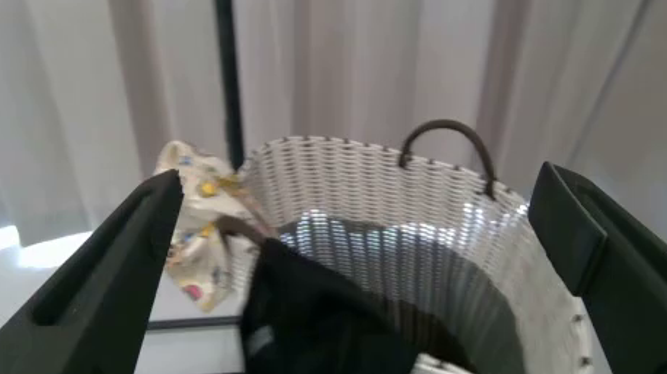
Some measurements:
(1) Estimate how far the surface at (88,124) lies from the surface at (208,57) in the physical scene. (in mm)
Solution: Just about 339 mm.
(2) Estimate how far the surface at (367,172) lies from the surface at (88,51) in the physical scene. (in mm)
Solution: Just about 691 mm.
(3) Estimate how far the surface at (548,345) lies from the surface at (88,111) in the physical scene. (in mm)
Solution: Just about 1041 mm.
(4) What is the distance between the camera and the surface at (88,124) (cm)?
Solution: It's about 109.1 cm away.
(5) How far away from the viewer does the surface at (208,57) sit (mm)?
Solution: The depth is 1037 mm.
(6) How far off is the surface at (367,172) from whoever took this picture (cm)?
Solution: I'd estimate 74.4 cm.
